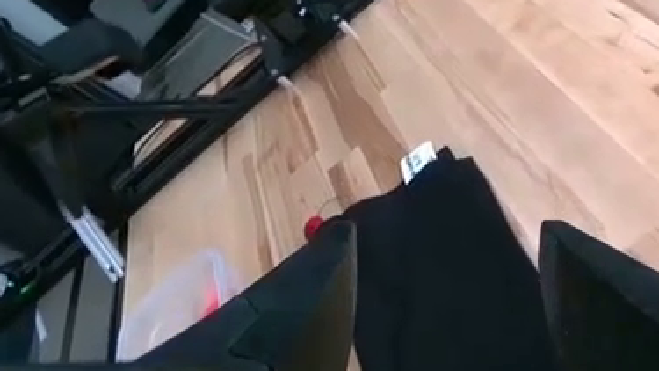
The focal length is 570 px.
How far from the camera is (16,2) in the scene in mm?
3458

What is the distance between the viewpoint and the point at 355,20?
0.75 metres

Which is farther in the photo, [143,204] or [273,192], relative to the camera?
[143,204]

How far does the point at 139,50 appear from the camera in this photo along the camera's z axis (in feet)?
1.28

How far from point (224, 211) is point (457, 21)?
13.83 inches

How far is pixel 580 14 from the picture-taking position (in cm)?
47.9

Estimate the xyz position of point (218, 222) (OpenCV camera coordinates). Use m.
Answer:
(-0.127, 0.042, 0.703)

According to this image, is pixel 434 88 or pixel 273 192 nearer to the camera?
pixel 434 88

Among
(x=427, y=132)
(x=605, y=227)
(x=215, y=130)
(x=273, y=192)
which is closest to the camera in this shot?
(x=605, y=227)

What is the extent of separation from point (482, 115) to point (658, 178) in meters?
0.17

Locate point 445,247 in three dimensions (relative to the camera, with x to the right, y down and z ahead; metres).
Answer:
(0.089, 0.047, 0.434)

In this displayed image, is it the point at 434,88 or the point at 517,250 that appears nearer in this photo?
the point at 517,250

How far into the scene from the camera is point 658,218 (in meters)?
0.34

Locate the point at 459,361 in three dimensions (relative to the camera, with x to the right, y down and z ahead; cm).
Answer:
(8.6, 11.5, 37.5)

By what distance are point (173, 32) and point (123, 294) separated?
61.0 centimetres

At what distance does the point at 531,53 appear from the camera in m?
0.49

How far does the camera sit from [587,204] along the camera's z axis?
38.1 cm

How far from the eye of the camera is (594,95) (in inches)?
16.70

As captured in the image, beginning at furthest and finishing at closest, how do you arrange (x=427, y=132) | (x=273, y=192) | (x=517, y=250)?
1. (x=273, y=192)
2. (x=427, y=132)
3. (x=517, y=250)

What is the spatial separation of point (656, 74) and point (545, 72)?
9.6cm

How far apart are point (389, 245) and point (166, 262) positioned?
0.36 metres

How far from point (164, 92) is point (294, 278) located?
355.0cm

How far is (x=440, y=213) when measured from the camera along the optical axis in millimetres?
456
